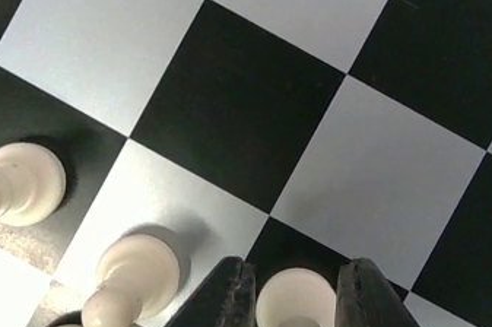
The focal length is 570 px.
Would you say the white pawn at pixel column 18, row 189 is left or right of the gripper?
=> It's left for the white pawn at pixel column 18, row 189.
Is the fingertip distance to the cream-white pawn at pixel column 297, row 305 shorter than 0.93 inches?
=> Yes
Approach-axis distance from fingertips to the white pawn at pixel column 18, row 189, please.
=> Roughly 0.4 inches ahead of the tips.
